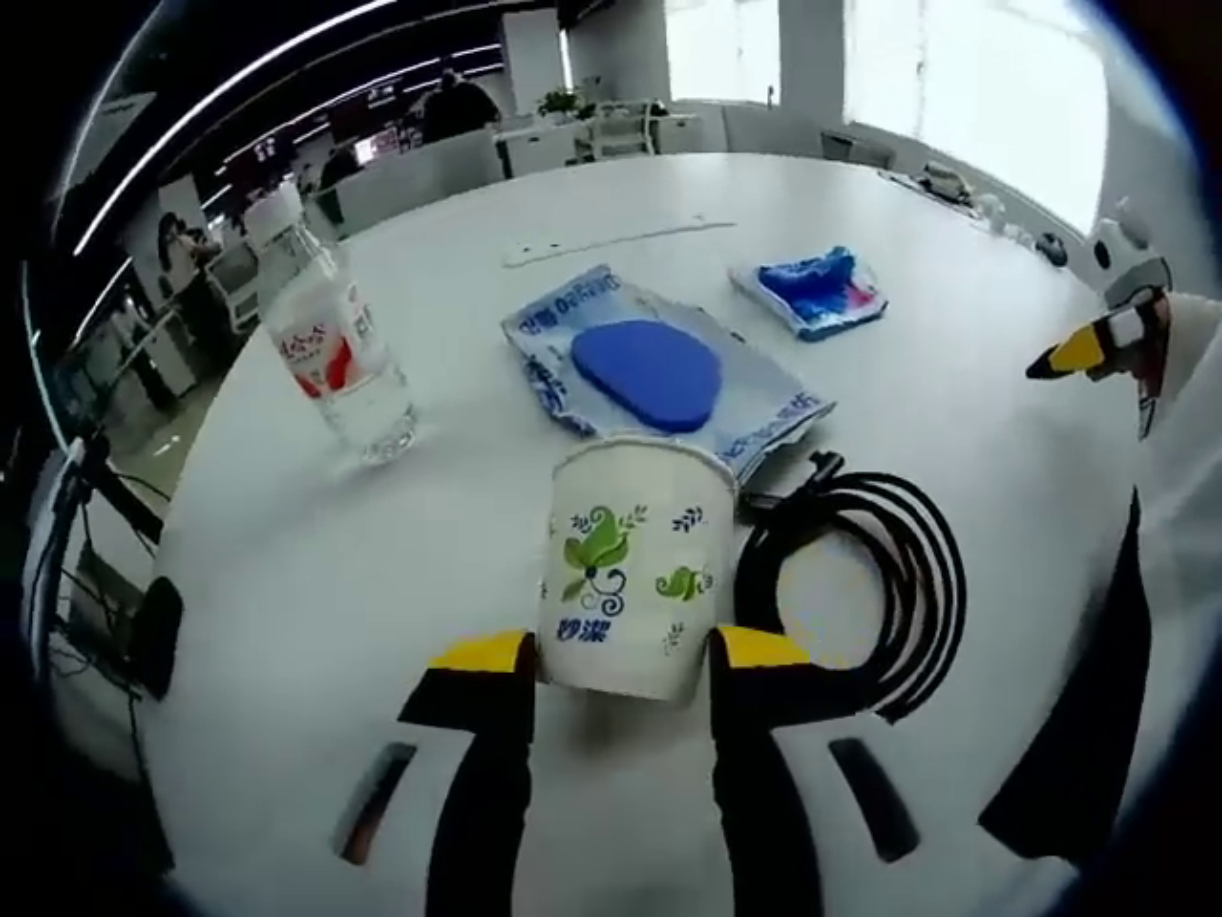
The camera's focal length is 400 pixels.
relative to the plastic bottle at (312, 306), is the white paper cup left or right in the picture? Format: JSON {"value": "right"}
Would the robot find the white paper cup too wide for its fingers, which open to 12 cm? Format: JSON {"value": false}
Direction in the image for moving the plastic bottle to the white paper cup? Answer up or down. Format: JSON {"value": "down"}
